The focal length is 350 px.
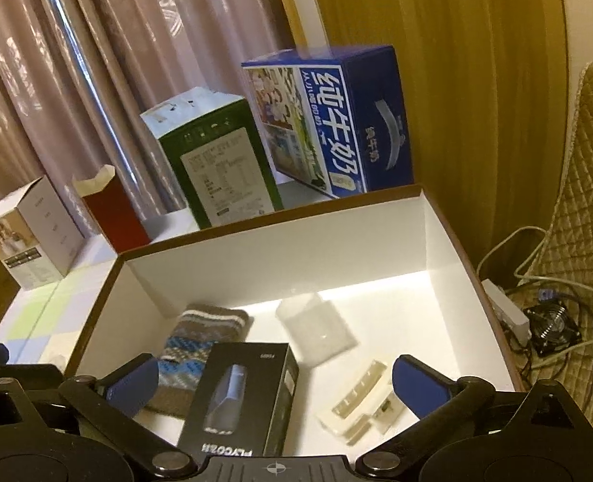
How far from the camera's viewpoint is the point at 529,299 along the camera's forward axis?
27.06 inches

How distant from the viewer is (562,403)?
6.4 cm

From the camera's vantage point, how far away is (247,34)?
1.212 metres

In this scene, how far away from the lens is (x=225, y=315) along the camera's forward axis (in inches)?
15.86

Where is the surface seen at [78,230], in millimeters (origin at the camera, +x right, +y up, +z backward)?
(-482, 32, -696)

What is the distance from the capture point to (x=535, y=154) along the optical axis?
25.54 inches

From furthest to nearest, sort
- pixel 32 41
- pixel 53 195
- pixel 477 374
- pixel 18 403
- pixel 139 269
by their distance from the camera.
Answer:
1. pixel 32 41
2. pixel 53 195
3. pixel 139 269
4. pixel 477 374
5. pixel 18 403

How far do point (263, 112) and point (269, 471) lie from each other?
24.58 inches

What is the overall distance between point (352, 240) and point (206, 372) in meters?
0.198

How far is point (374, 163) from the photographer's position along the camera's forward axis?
0.456m

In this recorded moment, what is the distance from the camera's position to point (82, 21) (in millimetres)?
1038

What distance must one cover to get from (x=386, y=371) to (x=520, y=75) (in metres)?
0.621

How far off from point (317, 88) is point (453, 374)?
370mm

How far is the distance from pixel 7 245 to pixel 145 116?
38.0 cm

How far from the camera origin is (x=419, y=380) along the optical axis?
0.105 metres

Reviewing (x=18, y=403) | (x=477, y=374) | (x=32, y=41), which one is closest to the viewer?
(x=18, y=403)

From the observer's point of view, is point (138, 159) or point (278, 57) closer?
point (278, 57)

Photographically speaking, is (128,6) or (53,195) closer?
(53,195)

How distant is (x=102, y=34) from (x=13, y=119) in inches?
23.27

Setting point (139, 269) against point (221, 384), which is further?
point (139, 269)

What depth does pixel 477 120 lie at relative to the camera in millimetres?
603

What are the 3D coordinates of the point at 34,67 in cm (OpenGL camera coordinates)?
(-109.0, 77.9, -110.4)

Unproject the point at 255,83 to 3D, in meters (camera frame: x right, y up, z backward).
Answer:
(-0.067, 0.271, -0.577)
